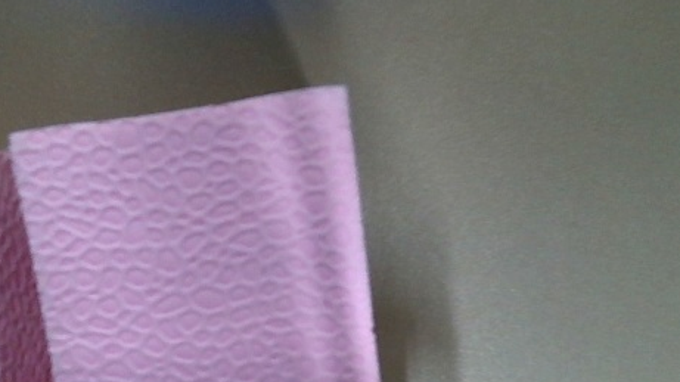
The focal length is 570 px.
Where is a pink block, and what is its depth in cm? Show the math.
Position in the image: (198, 233)
Opposite edges: (40, 294), (363, 247)
Apparent size = sqrt((363 - 40)^2 + (294 - 247)^2) = 326 px
True size ≈ 5.9 cm
Depth = focal length * true size / apparent size = 570 * 5.9 / 326 = 10.3 cm
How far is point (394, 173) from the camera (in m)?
0.164
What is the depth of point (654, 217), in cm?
16.7
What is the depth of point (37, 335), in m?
0.123
